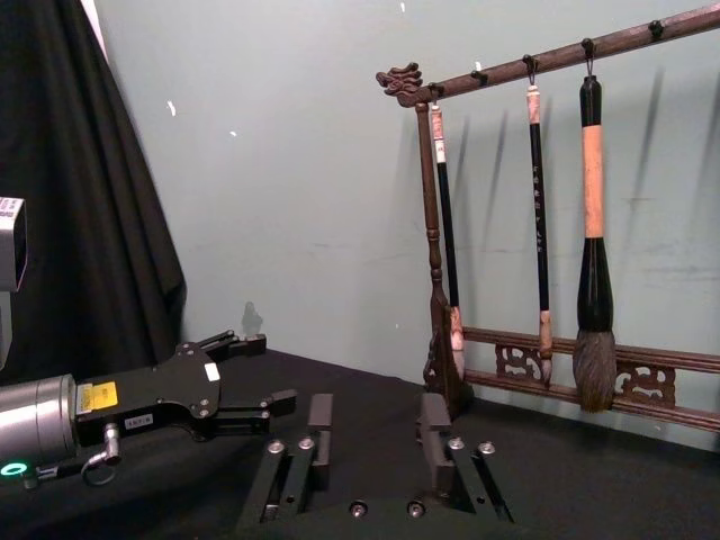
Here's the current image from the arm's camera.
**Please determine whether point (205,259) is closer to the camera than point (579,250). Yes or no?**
No.

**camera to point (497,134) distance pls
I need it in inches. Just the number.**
17.1

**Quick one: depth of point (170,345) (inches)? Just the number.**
37.2

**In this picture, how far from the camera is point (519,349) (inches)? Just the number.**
15.9

